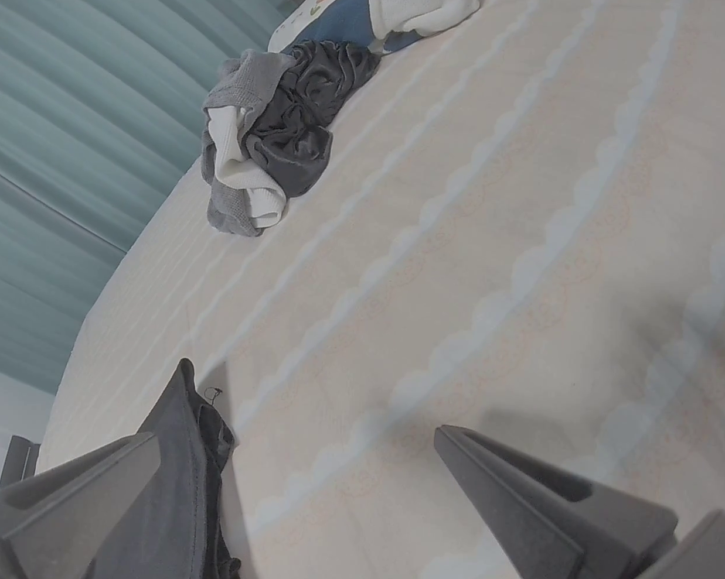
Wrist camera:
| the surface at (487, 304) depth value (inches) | 5.9 |
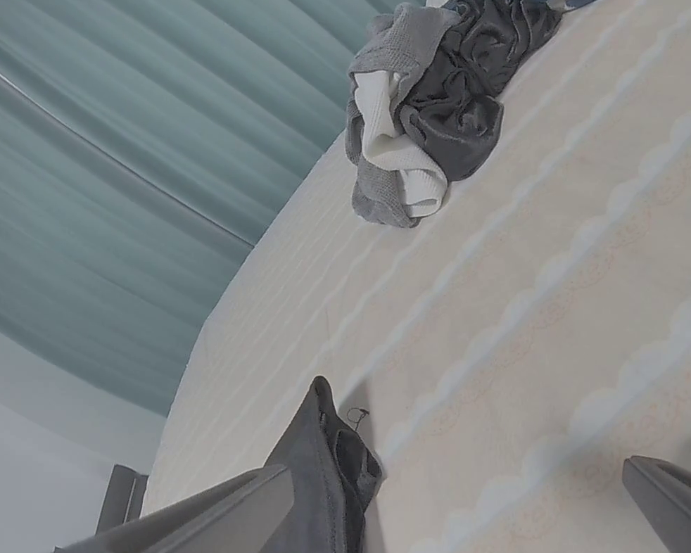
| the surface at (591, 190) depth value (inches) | 6.9 |
